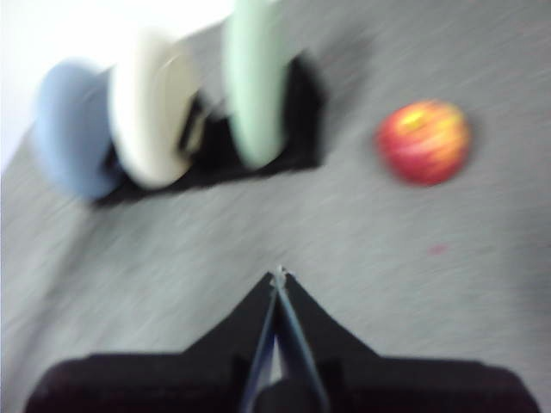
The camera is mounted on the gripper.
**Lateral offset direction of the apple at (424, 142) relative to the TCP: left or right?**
right

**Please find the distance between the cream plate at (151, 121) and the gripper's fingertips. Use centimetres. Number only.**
35.2

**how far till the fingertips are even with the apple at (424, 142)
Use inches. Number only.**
8.5

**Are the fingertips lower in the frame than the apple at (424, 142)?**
yes

